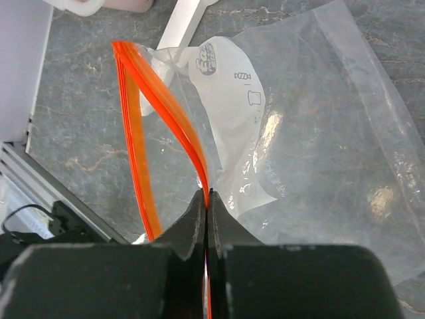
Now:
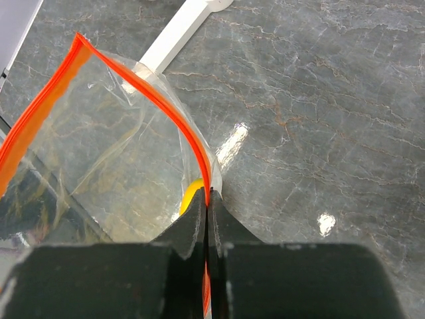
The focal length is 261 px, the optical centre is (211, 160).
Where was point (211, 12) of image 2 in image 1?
[207, 7]
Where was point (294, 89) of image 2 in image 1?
[318, 69]
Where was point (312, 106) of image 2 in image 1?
[344, 84]
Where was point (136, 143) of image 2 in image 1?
[159, 164]
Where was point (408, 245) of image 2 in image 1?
out of view
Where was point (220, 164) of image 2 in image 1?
[254, 170]
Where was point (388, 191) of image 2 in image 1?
out of view
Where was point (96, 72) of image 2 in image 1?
[107, 100]
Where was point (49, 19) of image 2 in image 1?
[55, 58]
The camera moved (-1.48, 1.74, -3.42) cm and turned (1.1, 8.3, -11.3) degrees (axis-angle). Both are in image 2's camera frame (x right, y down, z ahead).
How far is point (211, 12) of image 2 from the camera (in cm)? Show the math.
Match in image 1: (207, 7)
Lens distortion: small
With the camera's turn undone = (207, 7) rotated by (-1.1, -8.3, 11.3) degrees = (199, 11)
Disparity in x = 199 - 211 = -12 px
Pixels from centre = 199 - 211 = -12 px
Depth = (focal length · move right - pixels from centre · move ahead) / disparity = (261 · (-1.48) - (-12) · (-3.42)) / (-12) = (-386.28 - 41.04) / (-12) = -427.32 / (-12) = 35.6 cm
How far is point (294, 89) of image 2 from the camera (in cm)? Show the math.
Match in image 1: (318, 69)
Lens distortion: small
With the camera's turn undone = (318, 69) rotated by (-1.1, -8.3, 11.3) degrees = (290, 97)
Disparity in y = 97 - 89 = 8 px, too small to triangulate
Estimated depth ≈ 31.9 cm
